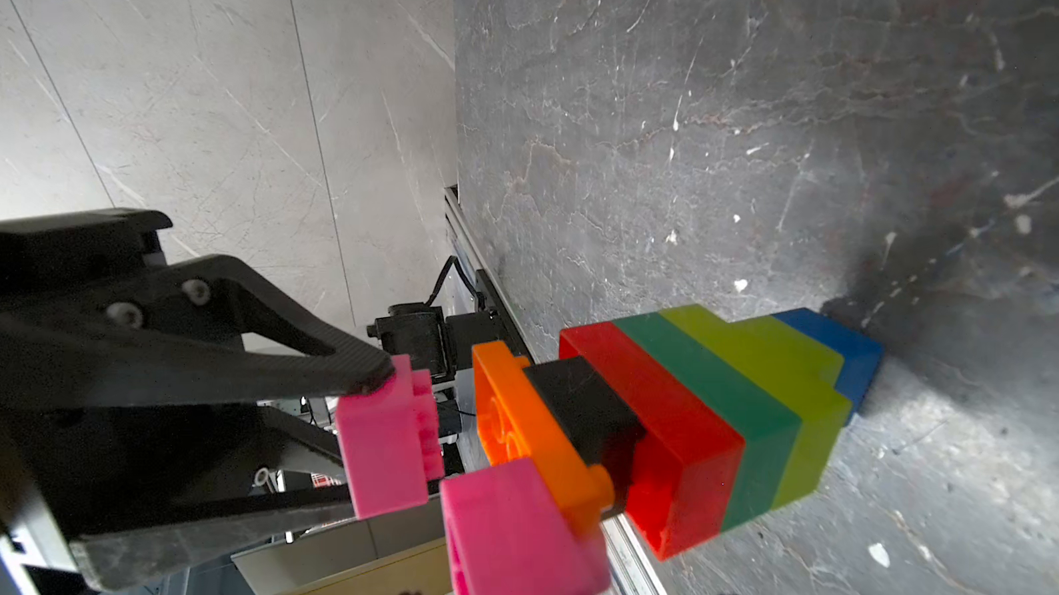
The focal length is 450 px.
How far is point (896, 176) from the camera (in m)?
0.142
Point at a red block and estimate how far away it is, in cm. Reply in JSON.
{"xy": [688, 453], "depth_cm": 11.8}
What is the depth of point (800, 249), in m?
0.177
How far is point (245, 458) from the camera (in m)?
0.143
